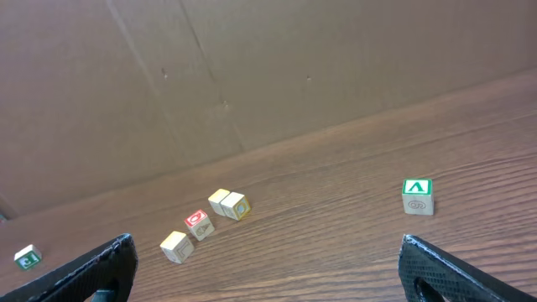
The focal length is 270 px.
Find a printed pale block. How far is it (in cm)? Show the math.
Location: (200, 226)
Opposite edges: (193, 215), (207, 235)
Size in pixels = √((207 − 193)² + (235 − 215)²) = 24 px
Real size ≈ 3.9 cm
Depth = focal length × real size ÷ size in pixels = 270 × 3.9 ÷ 24 = 43.9 cm
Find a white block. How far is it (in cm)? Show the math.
Location: (236, 205)
Opposite edges: (226, 196), (245, 215)
Size in pixels = √((245 − 226)² + (215 − 196)²) = 27 px
Real size ≈ 4.1 cm
Depth = focal length × real size ÷ size in pixels = 270 × 4.1 ÷ 27 = 41.0 cm
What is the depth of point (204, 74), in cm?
58.8
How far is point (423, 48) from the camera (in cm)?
52.4
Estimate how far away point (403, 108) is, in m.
0.56
